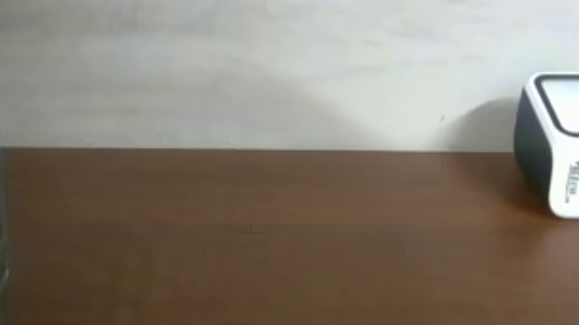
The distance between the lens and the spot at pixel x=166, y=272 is 43.3 centimetres.
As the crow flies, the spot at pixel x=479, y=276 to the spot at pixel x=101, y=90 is 40.0 centimetres.
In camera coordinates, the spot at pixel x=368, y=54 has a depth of 60.0 centimetres.
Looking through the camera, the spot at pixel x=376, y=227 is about 49.2 centimetres away.
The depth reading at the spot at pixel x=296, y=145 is 63.8 centimetres.
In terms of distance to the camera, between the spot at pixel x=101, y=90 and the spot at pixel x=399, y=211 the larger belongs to the spot at pixel x=101, y=90.
